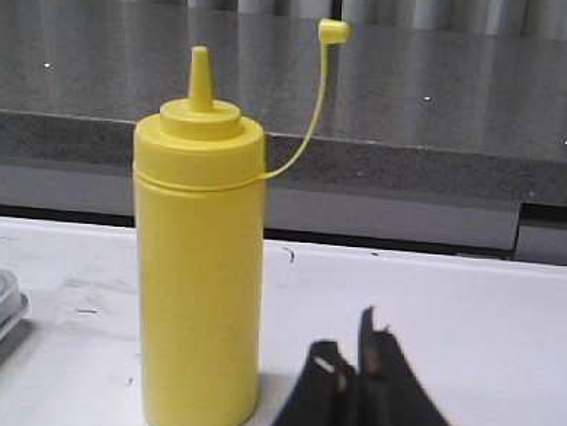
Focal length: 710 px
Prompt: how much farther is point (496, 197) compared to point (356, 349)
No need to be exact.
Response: About 45 centimeters further away.

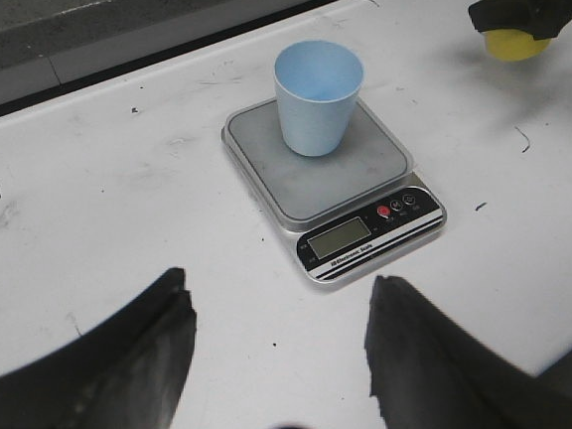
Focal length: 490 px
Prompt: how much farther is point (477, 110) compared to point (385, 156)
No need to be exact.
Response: About 9 centimeters further away.

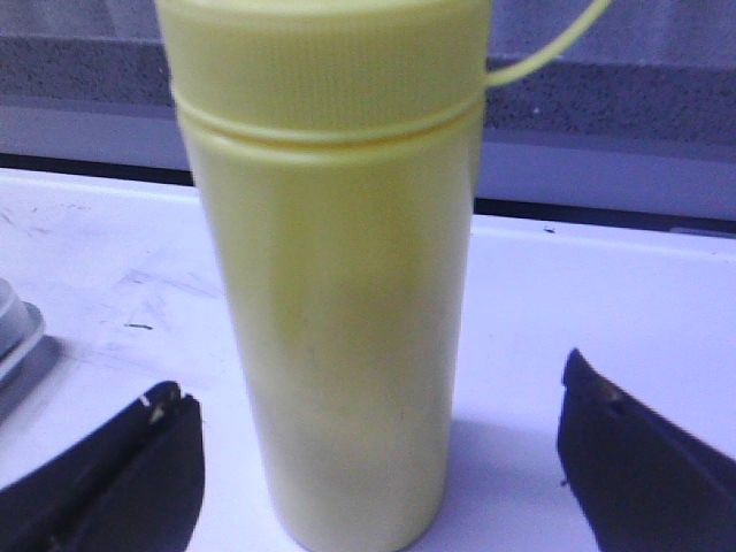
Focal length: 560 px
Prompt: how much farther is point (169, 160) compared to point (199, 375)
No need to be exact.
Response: About 14 centimeters further away.

